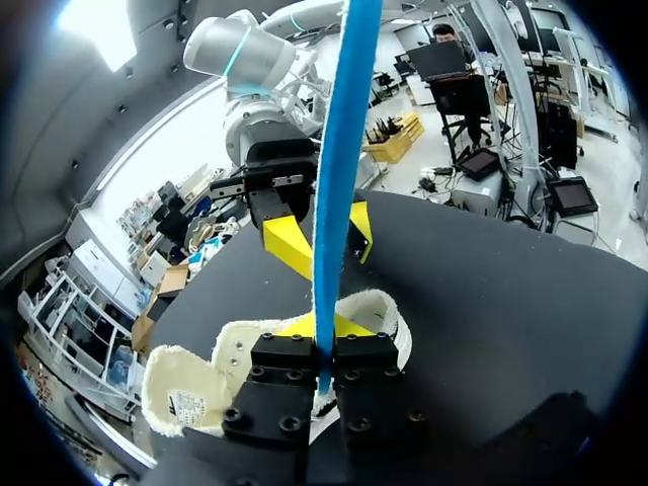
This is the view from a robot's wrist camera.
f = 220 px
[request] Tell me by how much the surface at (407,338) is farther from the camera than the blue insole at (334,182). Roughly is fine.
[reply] 109 mm
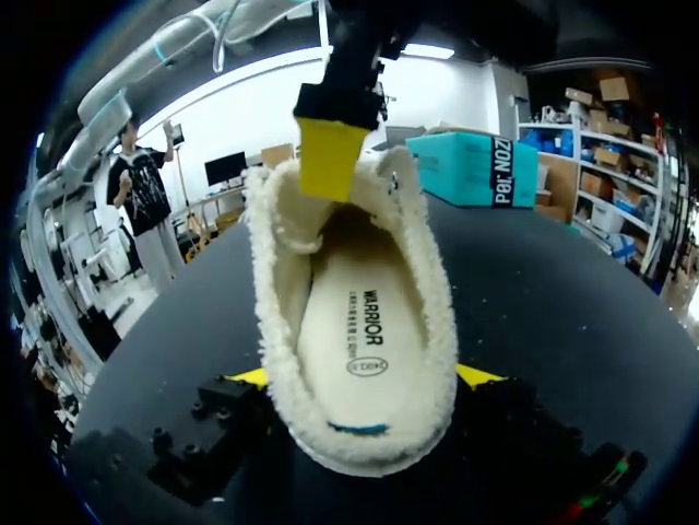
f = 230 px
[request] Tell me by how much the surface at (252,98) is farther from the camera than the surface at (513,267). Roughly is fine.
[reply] 2171 mm
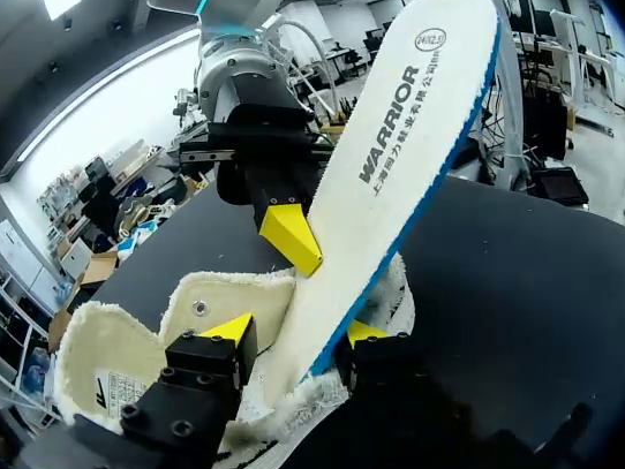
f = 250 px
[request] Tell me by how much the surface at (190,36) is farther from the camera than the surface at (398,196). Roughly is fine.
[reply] 2975 mm
